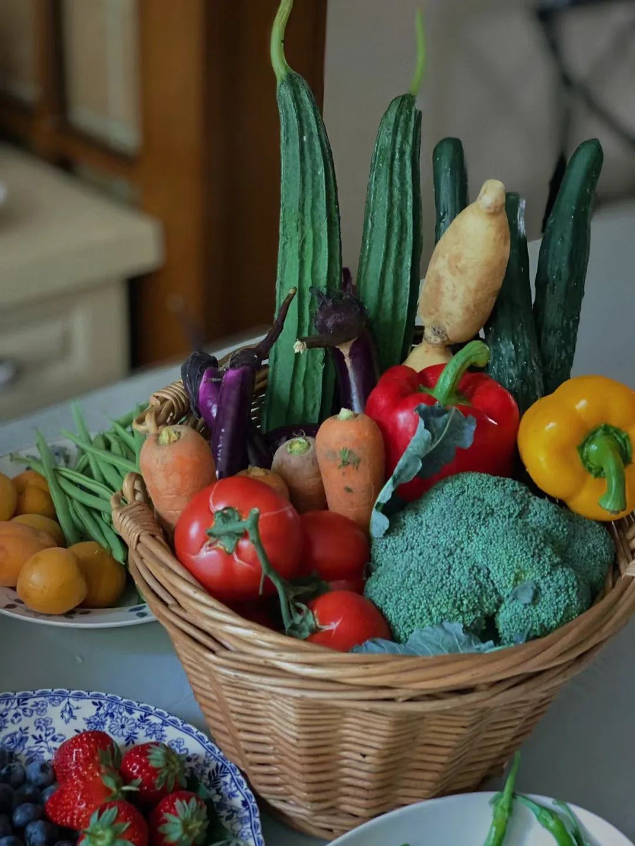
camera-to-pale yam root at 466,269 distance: 99.0 cm
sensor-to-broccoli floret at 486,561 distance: 86.4 cm
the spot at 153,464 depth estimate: 90.8 cm
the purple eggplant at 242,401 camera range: 96.0 cm
